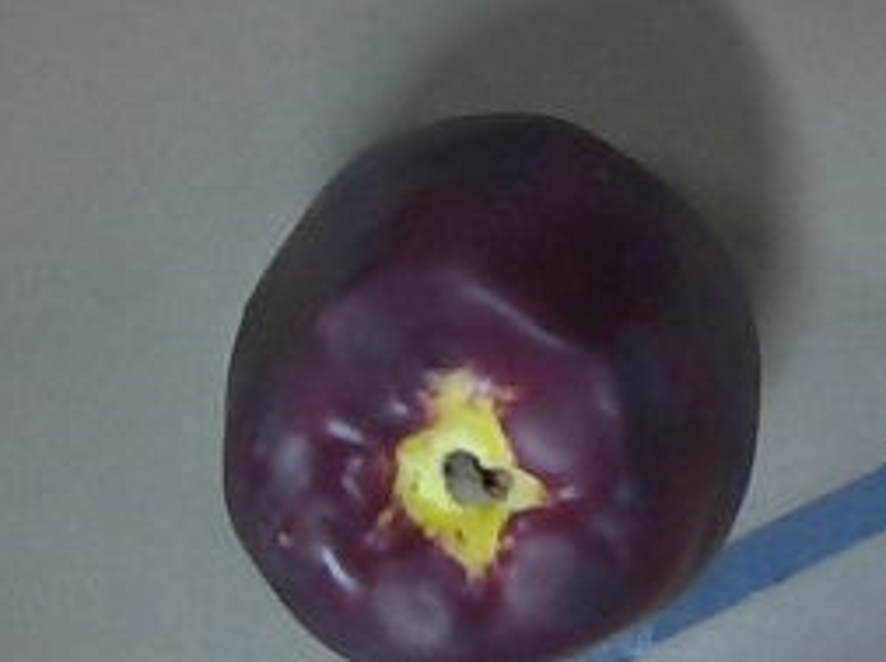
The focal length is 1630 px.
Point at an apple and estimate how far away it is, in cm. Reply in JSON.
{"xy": [495, 380], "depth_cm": 19.5}
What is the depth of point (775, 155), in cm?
25.7
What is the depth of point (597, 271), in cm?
20.4
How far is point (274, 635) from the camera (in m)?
0.29
